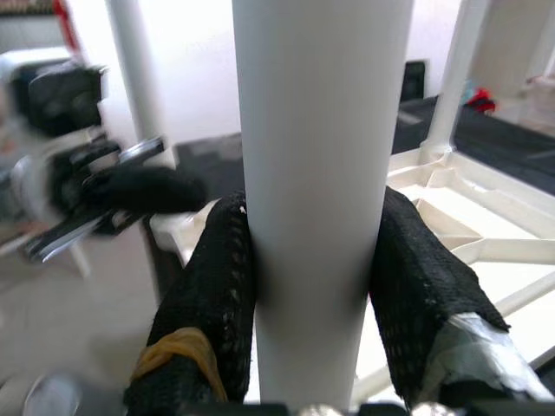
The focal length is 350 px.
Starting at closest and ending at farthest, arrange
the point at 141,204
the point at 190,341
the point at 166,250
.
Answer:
the point at 190,341, the point at 141,204, the point at 166,250

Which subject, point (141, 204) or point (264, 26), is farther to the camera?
point (141, 204)

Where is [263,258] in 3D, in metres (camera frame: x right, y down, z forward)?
(-0.003, 0.012, 0.078)

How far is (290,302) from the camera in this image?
80mm

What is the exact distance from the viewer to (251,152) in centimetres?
7.0

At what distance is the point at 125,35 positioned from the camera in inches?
14.87

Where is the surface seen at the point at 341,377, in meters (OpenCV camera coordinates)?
(0.017, 0.047, 0.095)

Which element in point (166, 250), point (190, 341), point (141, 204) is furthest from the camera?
point (166, 250)

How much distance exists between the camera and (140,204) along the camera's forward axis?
0.224 meters

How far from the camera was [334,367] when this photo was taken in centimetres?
9.2

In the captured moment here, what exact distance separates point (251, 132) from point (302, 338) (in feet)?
0.168

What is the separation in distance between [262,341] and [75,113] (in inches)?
8.91

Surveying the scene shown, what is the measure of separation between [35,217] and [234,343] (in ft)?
0.810

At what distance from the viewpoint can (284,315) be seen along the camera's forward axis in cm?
8.3

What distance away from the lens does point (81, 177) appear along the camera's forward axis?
234 millimetres

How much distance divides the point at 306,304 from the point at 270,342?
20mm

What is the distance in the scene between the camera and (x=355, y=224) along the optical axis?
0.230ft

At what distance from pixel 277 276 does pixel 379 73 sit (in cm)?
4.6

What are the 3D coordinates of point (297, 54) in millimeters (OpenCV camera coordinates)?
(3, -25, 58)

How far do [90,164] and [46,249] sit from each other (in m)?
0.062

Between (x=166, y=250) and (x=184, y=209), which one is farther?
(x=166, y=250)

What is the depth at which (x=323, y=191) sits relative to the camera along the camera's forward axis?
0.216ft
